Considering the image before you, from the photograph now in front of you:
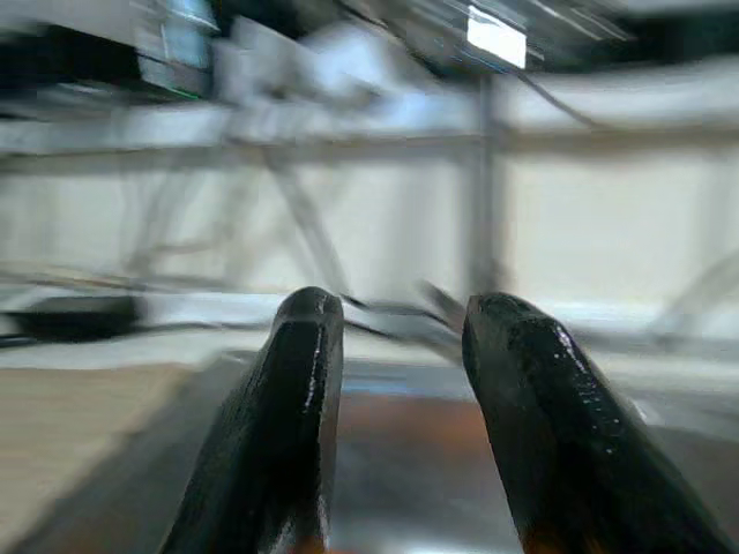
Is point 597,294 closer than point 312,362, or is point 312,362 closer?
point 312,362

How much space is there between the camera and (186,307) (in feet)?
1.79

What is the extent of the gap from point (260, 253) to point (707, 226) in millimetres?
424

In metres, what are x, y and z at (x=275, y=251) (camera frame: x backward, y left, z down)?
(-0.502, 0.097, -0.019)

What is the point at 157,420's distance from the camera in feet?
1.16

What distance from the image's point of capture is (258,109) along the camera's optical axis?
0.44 m

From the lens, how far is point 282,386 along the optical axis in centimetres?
6.4

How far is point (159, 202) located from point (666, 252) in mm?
508

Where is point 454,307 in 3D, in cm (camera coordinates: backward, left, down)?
(-47.5, -9.1, 4.0)

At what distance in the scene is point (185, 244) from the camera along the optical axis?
518 mm

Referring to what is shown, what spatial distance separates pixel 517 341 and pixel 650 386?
37.9cm

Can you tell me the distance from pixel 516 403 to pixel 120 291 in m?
0.58

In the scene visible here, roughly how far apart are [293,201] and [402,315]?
0.16 metres

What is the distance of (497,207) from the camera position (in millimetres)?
432

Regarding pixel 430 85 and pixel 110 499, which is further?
pixel 430 85

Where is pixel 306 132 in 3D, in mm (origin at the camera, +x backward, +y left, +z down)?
(-432, 55, -126)

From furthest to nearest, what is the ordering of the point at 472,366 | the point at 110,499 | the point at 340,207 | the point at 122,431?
the point at 340,207
the point at 122,431
the point at 110,499
the point at 472,366

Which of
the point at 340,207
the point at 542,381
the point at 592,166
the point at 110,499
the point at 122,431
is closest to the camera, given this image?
the point at 542,381

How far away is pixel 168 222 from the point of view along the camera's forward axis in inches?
20.32

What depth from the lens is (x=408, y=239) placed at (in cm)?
46.4

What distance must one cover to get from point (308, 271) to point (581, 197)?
0.28 metres

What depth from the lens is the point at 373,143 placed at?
441 millimetres

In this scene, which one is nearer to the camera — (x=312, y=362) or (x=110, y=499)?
(x=312, y=362)
